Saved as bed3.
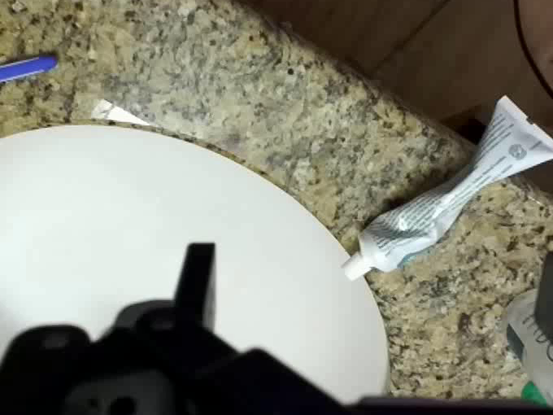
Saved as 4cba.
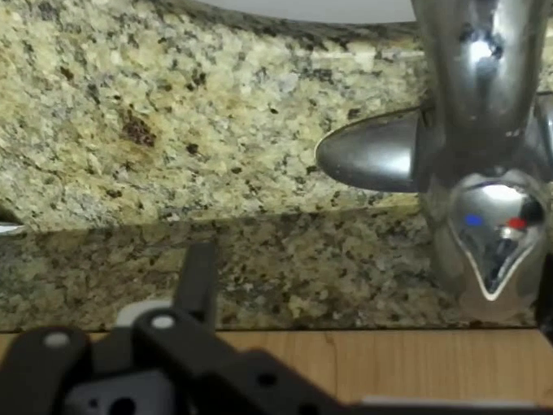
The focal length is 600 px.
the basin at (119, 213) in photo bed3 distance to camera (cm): 45
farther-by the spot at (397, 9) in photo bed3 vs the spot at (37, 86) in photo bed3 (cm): 71
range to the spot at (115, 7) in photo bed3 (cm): 39
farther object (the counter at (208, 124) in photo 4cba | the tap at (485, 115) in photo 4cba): counter
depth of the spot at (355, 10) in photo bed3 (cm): 112
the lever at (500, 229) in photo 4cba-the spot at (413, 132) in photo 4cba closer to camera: lever at (500, 229) in photo 4cba
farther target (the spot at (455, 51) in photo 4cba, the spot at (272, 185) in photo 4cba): spot at (272, 185) in photo 4cba
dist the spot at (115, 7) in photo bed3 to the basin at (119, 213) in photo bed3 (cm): 15
